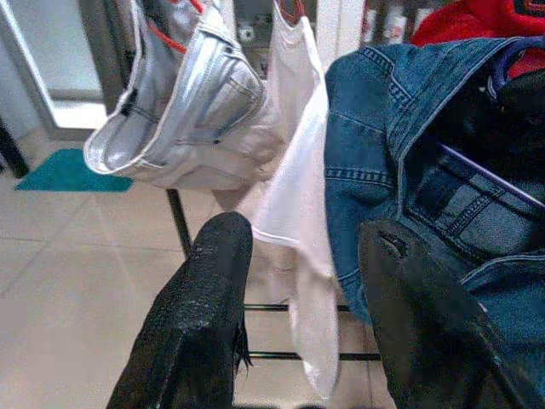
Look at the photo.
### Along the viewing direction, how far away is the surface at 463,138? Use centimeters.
30.3 centimeters.

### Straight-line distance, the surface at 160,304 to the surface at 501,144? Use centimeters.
31.2 centimeters.

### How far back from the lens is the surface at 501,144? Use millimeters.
286 millimeters.

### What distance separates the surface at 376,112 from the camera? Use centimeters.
31.7 centimeters.

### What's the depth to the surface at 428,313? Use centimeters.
6.3 centimeters.

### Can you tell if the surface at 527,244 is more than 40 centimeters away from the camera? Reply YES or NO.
NO.

